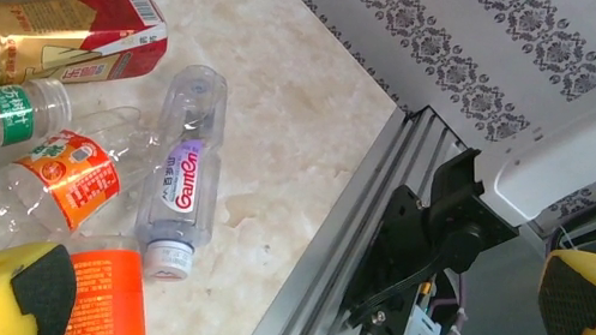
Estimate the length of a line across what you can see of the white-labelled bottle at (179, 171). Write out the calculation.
Physical size ≈ 4.7 cm
Edge pixels: (157, 169), (218, 177)
Apparent size = sqrt((218 - 157)^2 + (177 - 169)^2) = 62 px
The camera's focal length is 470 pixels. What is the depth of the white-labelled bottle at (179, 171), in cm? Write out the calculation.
Distance = focal length * physical size / apparent size = 470 * 4.7 / 62 = 35.6 cm
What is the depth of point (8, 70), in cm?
31.8
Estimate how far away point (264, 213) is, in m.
0.443
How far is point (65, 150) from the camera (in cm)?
29.9
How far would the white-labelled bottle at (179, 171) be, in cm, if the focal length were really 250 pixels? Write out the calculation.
Distance = focal length * physical size / apparent size = 250 * 4.7 / 62 = 19.0 cm
